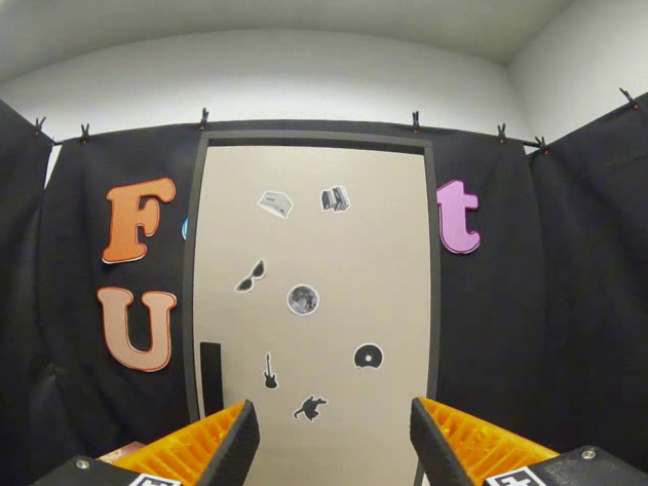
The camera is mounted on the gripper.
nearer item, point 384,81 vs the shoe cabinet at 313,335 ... the shoe cabinet at 313,335
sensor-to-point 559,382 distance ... 871 mm
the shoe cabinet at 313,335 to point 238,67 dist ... 1394 mm
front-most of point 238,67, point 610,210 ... point 610,210
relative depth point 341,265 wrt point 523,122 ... -964 mm
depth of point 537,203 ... 1082 mm
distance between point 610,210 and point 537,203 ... 316 mm
